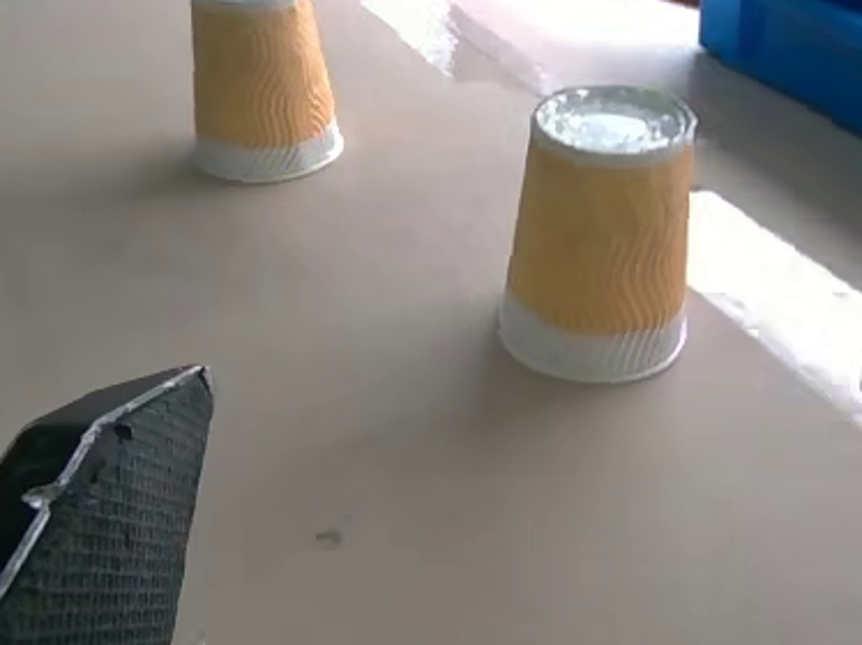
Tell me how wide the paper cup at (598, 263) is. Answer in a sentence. The width of the paper cup at (598, 263) is 6 centimeters.
